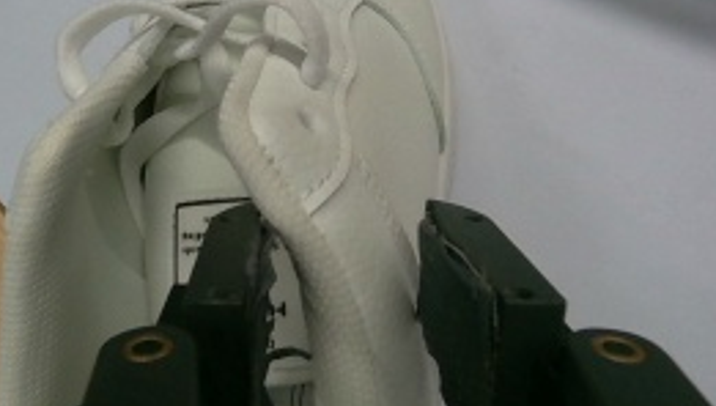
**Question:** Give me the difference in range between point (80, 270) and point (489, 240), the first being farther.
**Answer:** 2.6 centimetres.

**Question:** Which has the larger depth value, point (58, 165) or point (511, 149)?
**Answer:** Point (511, 149).

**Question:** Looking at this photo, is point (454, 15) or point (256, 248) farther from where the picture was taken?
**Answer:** Point (454, 15).

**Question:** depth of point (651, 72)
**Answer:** 22.0 centimetres.

